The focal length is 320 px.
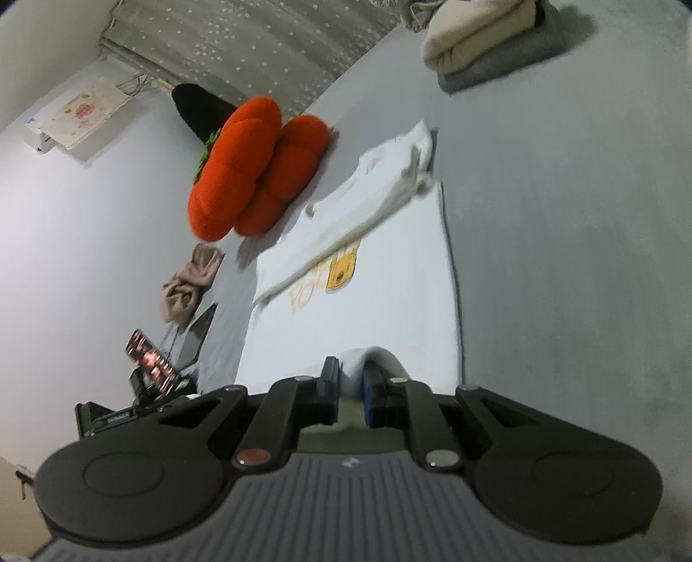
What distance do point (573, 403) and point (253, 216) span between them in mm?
691

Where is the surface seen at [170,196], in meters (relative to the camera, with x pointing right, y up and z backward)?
(-1.376, 0.693, -2.135)

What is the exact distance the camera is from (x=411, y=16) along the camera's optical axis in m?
0.71

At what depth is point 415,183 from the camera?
1.017ft

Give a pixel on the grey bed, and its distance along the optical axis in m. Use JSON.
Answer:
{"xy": [583, 259], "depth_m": 0.152}

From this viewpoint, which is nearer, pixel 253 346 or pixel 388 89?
pixel 253 346

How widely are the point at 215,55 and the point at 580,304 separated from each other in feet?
9.75

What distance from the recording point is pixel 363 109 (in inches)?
26.24

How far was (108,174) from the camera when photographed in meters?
1.78

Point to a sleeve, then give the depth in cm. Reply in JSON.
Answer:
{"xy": [346, 225], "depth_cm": 38.0}

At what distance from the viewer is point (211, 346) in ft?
2.10

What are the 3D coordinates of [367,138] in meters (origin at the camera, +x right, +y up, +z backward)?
(0.031, 0.267, -0.539)

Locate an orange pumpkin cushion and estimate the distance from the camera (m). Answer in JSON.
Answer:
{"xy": [255, 169], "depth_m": 0.610}

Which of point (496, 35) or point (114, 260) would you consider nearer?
point (496, 35)

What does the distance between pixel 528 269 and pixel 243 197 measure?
0.58 meters

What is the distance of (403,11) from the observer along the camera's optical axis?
0.70 metres

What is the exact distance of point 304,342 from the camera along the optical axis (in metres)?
0.34

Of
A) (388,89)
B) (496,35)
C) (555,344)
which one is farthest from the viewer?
(388,89)

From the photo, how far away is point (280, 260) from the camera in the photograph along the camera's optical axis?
49.4 centimetres

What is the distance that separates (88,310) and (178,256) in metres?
0.77
